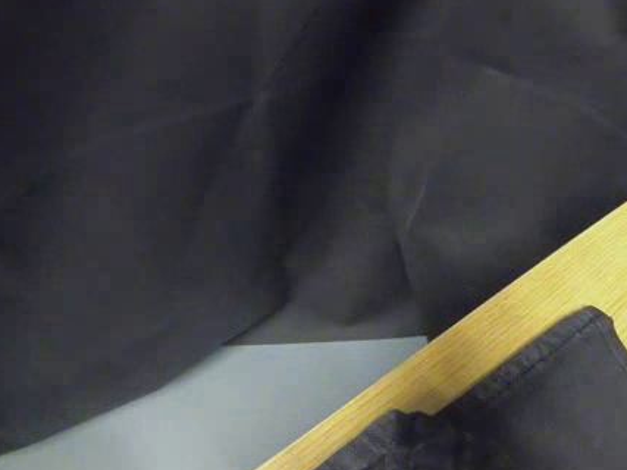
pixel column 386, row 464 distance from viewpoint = 212 millimetres
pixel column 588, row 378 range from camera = 242 millimetres
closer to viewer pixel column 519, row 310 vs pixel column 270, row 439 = pixel column 519, row 310
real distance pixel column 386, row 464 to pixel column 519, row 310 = 143 millimetres
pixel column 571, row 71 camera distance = 448 millimetres
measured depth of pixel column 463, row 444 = 216 millimetres
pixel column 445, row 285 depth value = 780 millimetres
